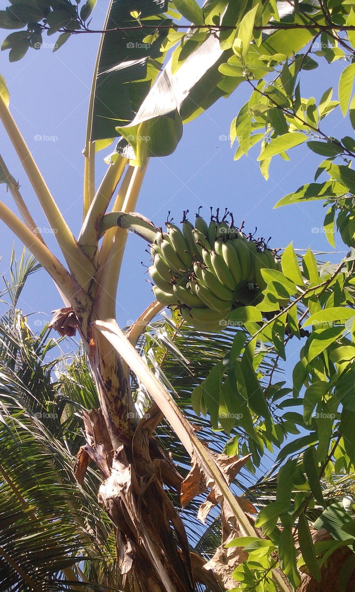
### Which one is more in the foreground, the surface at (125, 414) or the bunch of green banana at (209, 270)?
The bunch of green banana at (209, 270)

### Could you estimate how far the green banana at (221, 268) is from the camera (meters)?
1.81 m

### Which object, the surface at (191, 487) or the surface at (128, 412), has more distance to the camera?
The surface at (128, 412)

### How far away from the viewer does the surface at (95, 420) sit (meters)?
2.33 m

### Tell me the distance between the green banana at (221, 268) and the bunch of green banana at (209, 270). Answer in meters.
0.05 m

